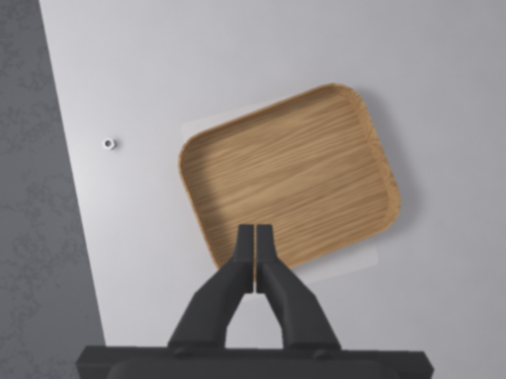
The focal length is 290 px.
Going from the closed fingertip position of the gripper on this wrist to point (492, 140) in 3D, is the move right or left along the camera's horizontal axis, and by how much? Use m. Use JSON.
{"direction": "right", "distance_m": 0.360}

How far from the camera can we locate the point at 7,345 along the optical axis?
3.497 feet

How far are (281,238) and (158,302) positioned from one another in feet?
0.67

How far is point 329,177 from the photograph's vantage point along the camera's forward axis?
427 millimetres

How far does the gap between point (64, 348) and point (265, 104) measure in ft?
3.92

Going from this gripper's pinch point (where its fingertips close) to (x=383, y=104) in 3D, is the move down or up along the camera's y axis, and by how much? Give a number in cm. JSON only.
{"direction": "up", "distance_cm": 15.3}

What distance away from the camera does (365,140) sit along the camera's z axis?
429 mm

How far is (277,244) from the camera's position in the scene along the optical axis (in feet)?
1.40

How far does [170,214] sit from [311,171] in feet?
0.72

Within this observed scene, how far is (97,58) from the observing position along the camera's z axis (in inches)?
16.94

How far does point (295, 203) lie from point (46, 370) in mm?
1229

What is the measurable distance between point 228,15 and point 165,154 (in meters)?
0.23

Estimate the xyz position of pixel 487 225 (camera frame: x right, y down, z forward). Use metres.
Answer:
(0.350, 0.054, 0.432)

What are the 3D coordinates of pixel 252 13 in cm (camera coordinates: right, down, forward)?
(-0.1, -26.5, 43.4)

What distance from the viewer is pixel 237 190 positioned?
0.43m

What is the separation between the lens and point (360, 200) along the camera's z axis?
0.43m

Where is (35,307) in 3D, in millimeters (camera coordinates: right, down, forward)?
(-804, 438, 1069)

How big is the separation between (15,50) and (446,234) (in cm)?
147.1

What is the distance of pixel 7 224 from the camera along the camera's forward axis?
107.2cm

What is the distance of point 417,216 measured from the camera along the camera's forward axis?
431 mm

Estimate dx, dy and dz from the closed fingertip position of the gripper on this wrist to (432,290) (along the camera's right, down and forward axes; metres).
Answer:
(0.266, 0.127, 0.289)

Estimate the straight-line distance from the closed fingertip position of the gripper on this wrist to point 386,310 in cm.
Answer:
38.3
